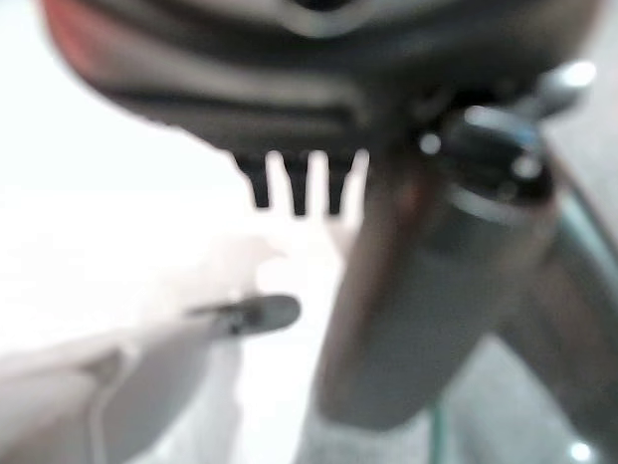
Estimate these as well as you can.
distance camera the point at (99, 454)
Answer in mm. 112
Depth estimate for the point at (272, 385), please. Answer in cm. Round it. 46
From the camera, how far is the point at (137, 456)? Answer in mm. 144
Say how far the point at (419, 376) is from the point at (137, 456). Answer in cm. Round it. 15
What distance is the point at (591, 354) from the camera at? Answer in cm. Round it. 14
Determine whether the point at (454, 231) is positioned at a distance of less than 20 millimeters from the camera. No.
